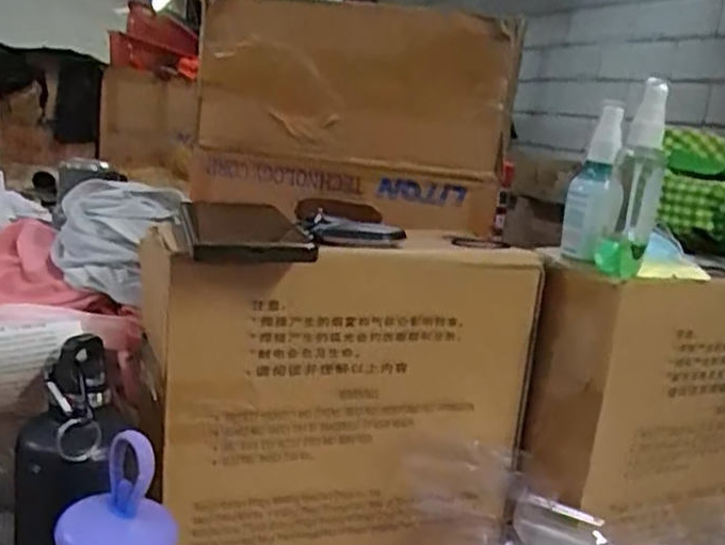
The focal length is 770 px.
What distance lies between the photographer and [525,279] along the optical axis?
0.59 m

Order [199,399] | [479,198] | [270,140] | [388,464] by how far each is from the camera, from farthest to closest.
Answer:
[270,140]
[479,198]
[388,464]
[199,399]

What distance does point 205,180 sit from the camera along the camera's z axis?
2.746 feet

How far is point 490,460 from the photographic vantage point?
0.60 meters

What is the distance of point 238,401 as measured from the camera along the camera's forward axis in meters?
0.53

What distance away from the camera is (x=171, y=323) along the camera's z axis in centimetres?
51.7

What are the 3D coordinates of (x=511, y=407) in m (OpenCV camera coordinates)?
(0.117, 0.107, 0.606)

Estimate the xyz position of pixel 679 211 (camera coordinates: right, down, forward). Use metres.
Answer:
(0.262, -0.050, 0.641)

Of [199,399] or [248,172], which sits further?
[248,172]

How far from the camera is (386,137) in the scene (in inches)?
32.45

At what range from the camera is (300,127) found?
2.646ft

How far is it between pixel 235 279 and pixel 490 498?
27.5 centimetres

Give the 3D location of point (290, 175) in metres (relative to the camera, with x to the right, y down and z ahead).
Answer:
(-0.075, -0.101, 0.809)

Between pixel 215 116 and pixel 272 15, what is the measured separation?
13.2 cm

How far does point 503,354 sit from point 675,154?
23.3cm

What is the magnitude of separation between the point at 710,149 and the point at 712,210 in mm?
64

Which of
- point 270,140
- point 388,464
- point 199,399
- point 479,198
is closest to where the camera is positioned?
point 199,399

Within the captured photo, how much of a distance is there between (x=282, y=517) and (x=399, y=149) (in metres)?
0.41

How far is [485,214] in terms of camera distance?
82.4 cm

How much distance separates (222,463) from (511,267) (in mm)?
257

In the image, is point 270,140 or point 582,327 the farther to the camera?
point 270,140

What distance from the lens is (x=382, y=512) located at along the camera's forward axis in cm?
59.7

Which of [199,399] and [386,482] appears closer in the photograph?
[199,399]
